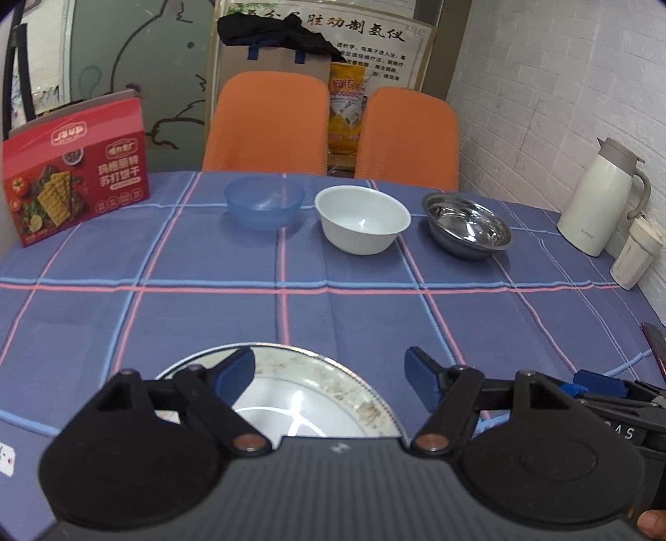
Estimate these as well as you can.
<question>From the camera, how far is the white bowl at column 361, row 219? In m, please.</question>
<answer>0.413 m</answer>
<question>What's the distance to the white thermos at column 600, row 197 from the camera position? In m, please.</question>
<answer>0.464 m</answer>
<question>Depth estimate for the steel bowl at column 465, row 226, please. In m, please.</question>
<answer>0.440 m</answer>
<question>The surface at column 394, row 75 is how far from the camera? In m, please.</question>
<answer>1.189 m</answer>
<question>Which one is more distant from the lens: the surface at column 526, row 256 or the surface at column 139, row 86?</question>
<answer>the surface at column 139, row 86</answer>
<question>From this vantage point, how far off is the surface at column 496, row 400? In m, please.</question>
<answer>0.086 m</answer>
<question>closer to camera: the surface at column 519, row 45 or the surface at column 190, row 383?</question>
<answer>the surface at column 190, row 383</answer>
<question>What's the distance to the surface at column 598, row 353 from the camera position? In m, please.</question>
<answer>0.305 m</answer>
